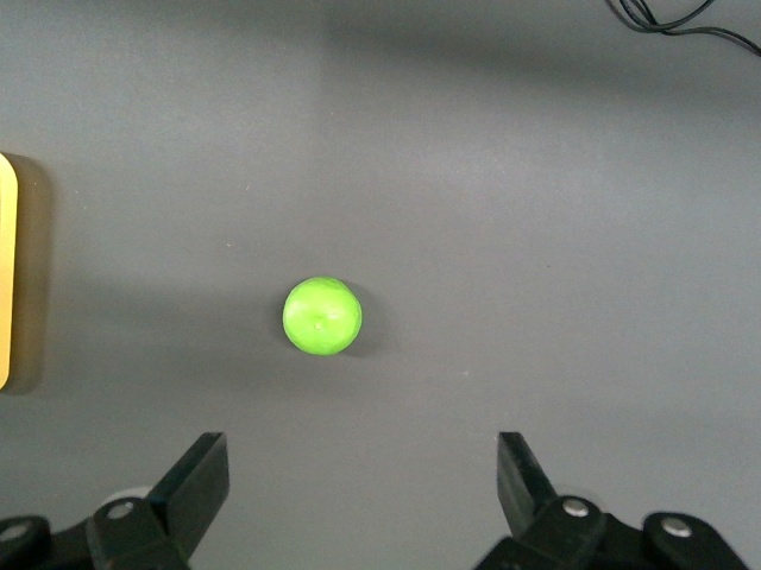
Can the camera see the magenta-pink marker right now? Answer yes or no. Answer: No.
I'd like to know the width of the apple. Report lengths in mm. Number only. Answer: 75
